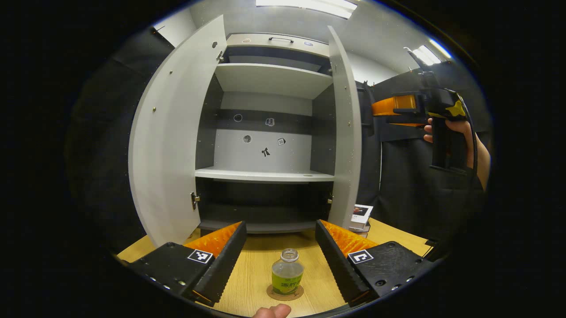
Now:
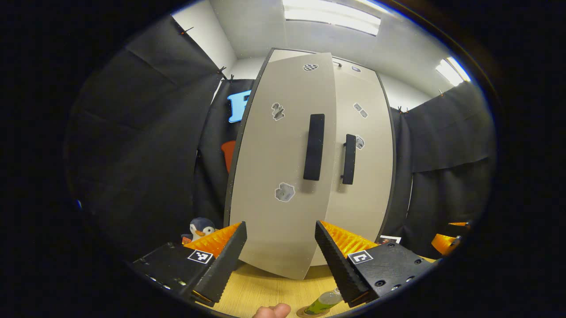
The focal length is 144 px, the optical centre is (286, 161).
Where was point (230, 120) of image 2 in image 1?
hidden
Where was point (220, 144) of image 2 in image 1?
hidden
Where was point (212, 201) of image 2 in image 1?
hidden
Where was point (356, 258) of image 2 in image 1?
on the gripper
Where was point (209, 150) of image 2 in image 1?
hidden
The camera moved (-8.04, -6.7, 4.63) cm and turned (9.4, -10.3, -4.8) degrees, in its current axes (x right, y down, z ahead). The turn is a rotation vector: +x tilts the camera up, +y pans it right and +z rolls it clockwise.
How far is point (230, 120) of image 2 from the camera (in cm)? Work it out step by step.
Match in image 1: hidden, so can't triangulate
Depth by eye ~ 110.4 cm
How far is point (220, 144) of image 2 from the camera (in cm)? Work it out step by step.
Match in image 1: hidden, so can't triangulate
Depth by eye ~ 106.3 cm
